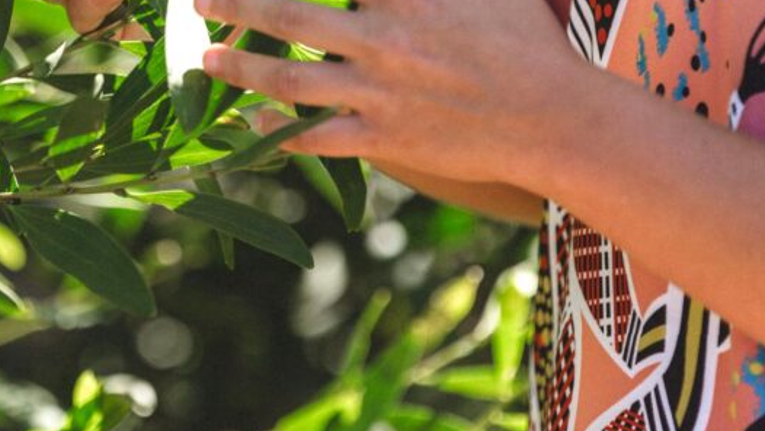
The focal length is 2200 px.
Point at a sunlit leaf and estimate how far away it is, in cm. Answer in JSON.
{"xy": [237, 223], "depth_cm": 91.9}
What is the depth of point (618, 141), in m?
0.882
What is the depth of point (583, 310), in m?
1.063
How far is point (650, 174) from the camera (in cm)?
88.7
